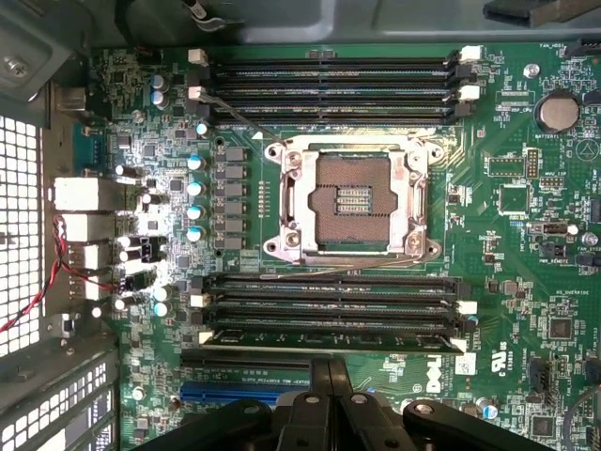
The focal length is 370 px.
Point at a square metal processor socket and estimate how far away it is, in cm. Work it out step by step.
Position in the image: (354, 200)
Endpoints: (280, 199), (426, 201)
Size in pixels = √((426 − 280)² + (201 − 199)²) = 146 px
Real size ≈ 8.3 cm
Distance = focal length × real size / size in pixels = 370 × 8.3 / 146 = 21.0 cm
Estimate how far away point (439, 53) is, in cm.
20.8
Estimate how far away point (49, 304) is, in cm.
19.7
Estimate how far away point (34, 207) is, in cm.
18.7
